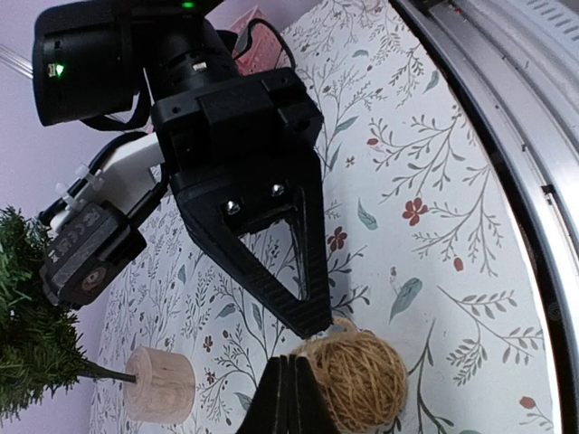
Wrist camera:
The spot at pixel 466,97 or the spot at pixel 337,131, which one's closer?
the spot at pixel 466,97

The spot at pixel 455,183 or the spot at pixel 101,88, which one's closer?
the spot at pixel 101,88

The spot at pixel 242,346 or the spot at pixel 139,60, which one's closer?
the spot at pixel 139,60

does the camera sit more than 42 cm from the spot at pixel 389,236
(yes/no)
no

